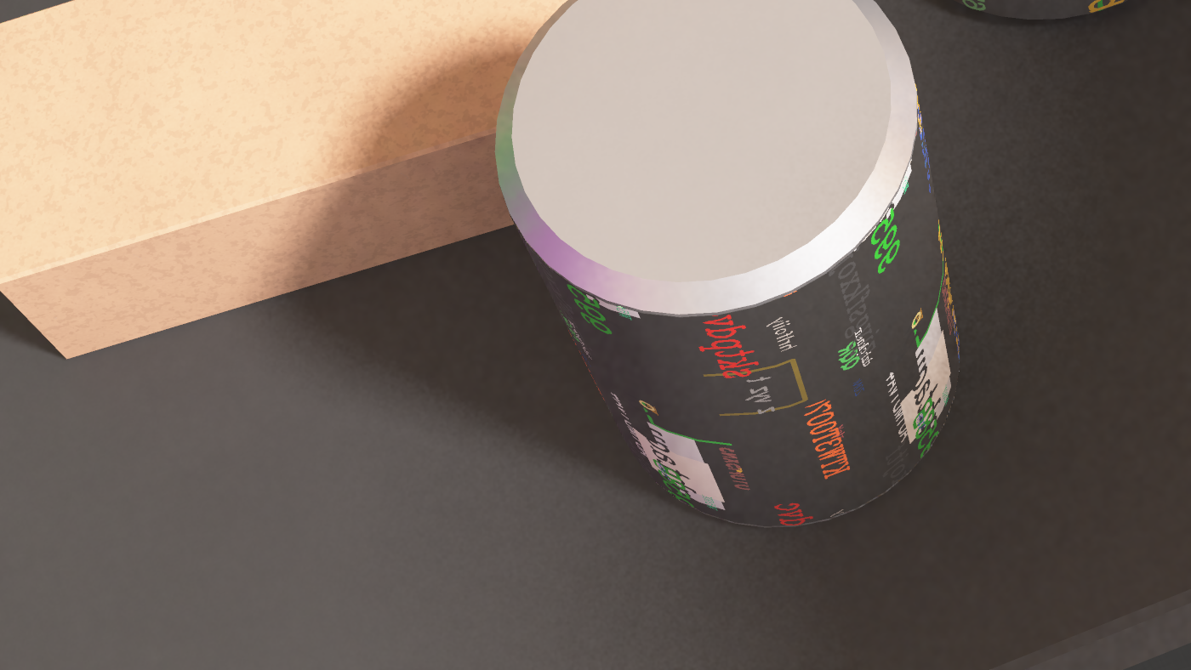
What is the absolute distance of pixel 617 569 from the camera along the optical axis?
19.65 inches

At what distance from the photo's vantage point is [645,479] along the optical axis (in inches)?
19.93

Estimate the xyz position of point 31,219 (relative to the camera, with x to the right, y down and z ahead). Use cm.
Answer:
(-12.1, -2.5, 51.8)

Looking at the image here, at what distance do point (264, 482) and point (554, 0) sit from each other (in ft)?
0.400

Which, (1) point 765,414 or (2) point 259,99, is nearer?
(1) point 765,414

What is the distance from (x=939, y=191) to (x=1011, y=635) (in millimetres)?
101

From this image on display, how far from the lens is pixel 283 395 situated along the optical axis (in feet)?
1.748

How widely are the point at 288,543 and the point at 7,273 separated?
0.083 meters

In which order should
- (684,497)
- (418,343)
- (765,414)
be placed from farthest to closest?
1. (418,343)
2. (684,497)
3. (765,414)

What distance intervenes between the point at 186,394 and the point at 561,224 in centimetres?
15.8

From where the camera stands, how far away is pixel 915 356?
1.490ft

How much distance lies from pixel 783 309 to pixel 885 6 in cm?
15.9

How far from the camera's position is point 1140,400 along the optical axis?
49.1 centimetres

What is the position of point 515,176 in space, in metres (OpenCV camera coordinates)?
(-0.014, -0.027, 0.416)

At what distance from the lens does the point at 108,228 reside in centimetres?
51.3

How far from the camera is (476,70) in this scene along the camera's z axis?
0.510m

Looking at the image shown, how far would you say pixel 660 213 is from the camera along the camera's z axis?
1.332ft

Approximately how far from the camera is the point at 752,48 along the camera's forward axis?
416mm

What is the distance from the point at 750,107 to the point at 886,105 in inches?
0.91

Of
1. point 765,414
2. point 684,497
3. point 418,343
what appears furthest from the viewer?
point 418,343

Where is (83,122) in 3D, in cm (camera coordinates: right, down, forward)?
(-11.2, -4.6, 52.6)

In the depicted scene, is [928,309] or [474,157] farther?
[474,157]
